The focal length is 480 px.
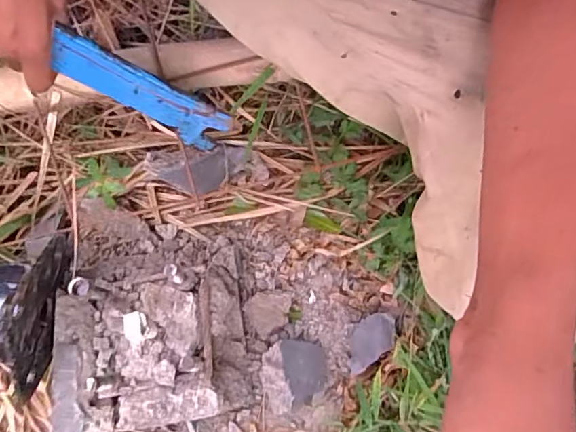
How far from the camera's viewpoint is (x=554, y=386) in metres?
0.196

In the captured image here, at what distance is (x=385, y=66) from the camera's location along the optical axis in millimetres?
358

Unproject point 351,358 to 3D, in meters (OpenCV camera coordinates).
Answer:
(0.087, 0.197, 0.662)

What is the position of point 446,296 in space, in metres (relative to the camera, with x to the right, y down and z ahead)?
(0.162, 0.083, 0.489)

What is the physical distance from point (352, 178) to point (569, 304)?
0.484m

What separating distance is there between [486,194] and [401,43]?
14.1 centimetres

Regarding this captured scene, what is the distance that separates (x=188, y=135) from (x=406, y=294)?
0.373 meters

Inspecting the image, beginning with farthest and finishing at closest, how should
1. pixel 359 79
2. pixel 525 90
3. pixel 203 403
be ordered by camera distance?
pixel 203 403, pixel 359 79, pixel 525 90

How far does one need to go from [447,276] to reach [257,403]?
12.10 inches

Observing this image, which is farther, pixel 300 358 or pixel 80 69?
pixel 300 358

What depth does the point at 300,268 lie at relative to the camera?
0.673 metres

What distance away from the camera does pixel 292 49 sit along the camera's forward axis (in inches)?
15.80

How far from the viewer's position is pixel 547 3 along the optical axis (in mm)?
266

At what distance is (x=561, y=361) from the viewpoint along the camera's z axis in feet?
0.664

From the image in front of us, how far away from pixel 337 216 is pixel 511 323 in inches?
20.07

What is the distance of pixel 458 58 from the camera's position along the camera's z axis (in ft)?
1.079

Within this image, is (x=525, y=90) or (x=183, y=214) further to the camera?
(x=183, y=214)

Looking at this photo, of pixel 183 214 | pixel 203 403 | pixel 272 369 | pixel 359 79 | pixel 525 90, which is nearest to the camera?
pixel 525 90

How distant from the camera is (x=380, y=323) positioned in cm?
65.7

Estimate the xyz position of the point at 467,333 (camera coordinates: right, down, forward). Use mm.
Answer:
(86, 56, 229)

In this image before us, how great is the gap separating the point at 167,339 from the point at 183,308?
0.039 metres

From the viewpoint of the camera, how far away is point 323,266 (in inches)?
26.98

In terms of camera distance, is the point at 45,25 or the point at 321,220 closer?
the point at 45,25
